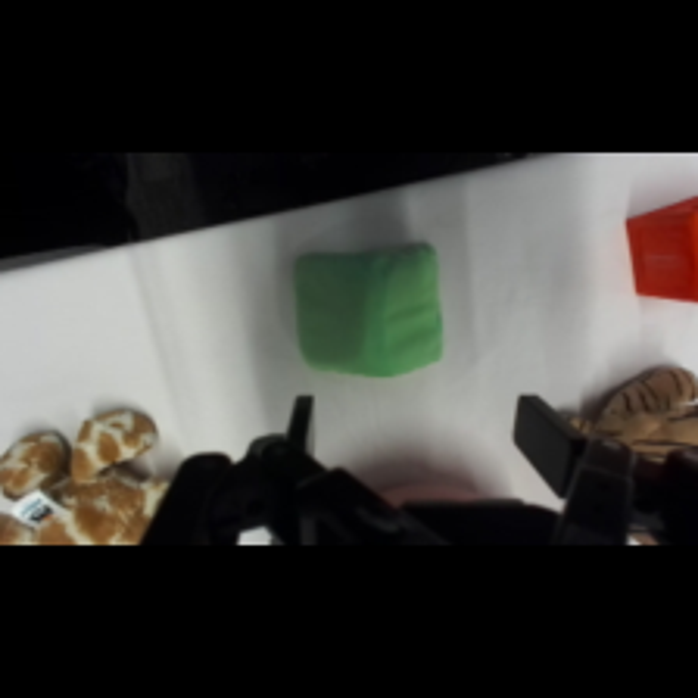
(1) If you stretched a string from the spot at (x=291, y=356) straight to the block at (x=369, y=306), how long would it be?
Solution: ~73 mm.
(2) Looking at this photo, would you say the block at (x=369, y=306) is nearer to the camera than the spot at (x=163, y=222)?
Solution: Yes.
(3) what is distance between the spot at (x=356, y=210) and the spot at (x=163, y=222)
Solution: ~972 mm.
(4) In the actual world, the spot at (x=353, y=431) is how far from the spot at (x=20, y=294)?
Solution: ~247 mm.
(5) What distance separates the spot at (x=291, y=356) from the camera?
Solution: ~271 mm.
